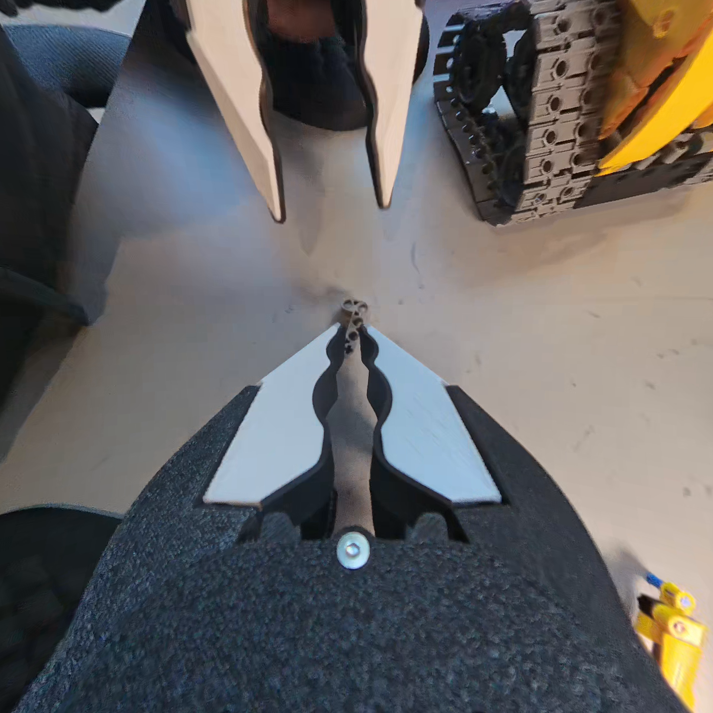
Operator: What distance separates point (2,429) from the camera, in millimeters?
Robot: 151mm.
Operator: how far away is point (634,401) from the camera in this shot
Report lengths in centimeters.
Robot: 16.3cm.
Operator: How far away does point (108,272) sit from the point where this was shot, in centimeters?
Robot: 17.3cm.
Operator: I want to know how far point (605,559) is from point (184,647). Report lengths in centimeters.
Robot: 18.6cm.
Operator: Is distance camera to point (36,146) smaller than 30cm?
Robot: Yes.
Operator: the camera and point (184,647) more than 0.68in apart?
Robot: Yes.
